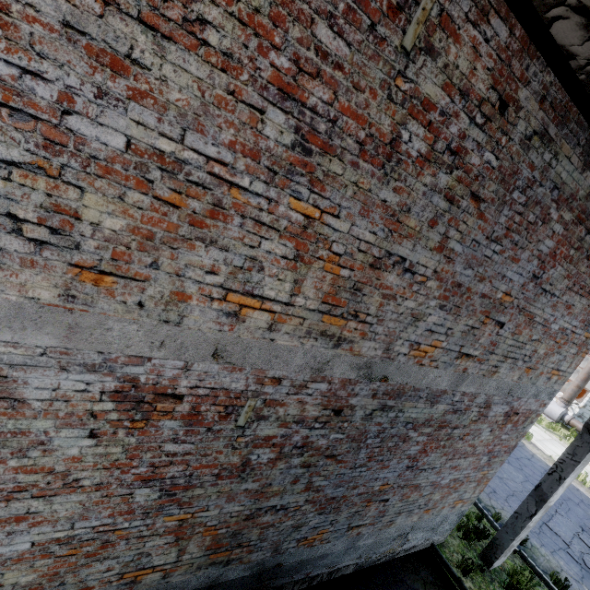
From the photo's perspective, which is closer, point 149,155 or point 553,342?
point 149,155

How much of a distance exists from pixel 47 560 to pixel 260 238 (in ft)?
11.9

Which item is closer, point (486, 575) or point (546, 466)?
point (486, 575)

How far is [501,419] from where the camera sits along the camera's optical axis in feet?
18.3

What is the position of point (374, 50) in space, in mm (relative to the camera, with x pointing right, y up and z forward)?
(552, 1695, 2043)

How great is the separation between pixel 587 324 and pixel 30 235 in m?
7.76

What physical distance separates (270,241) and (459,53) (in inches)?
81.4

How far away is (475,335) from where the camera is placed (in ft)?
13.2

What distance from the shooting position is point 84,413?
2309mm

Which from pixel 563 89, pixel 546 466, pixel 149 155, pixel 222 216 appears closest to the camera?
pixel 149 155

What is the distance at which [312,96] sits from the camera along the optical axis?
79.0 inches

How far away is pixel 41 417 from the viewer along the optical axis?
7.20 ft

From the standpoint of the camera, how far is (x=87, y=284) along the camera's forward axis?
195cm

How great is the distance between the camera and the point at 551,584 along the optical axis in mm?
7258

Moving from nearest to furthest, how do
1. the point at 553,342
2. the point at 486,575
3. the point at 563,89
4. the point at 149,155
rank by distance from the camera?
the point at 149,155
the point at 563,89
the point at 553,342
the point at 486,575

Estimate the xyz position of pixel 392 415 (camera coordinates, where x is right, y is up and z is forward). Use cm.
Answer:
(133, -165, 404)

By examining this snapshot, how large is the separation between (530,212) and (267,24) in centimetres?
339

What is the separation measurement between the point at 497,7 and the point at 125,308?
3589 mm

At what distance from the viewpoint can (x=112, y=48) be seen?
1545 mm

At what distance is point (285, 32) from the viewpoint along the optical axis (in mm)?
1805

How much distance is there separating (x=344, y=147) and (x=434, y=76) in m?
0.91

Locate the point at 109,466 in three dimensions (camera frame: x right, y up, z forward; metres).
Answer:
(-1.64, -1.51, 2.60)
